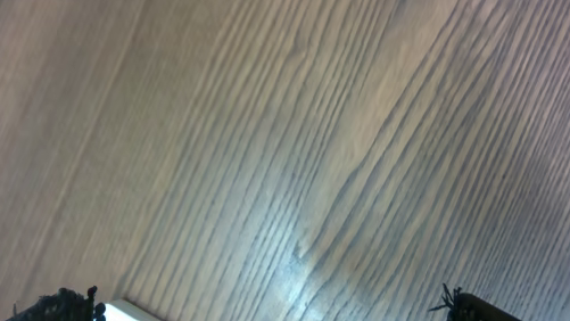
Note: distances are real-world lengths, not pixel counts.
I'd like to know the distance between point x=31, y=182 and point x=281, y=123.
about 0.236 meters
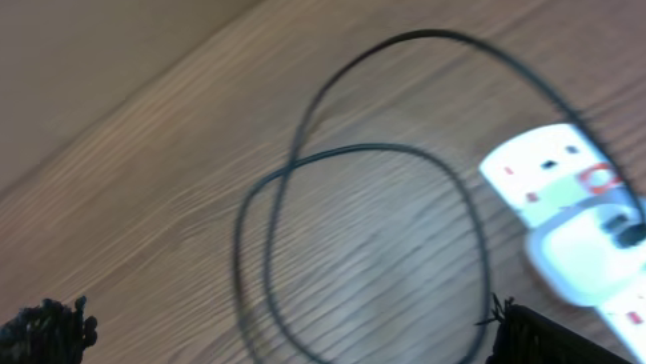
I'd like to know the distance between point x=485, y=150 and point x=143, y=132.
about 0.320 meters
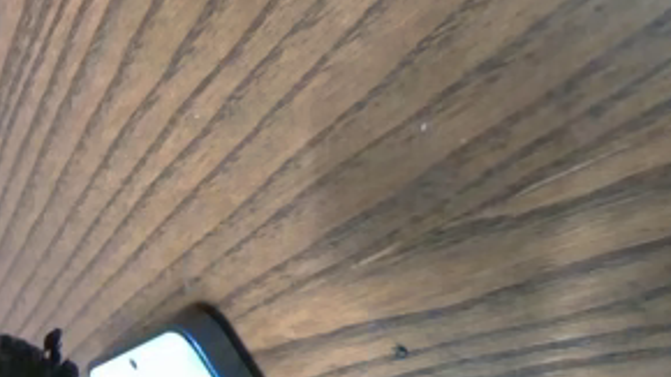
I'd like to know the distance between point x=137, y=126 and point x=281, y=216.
about 0.044 meters
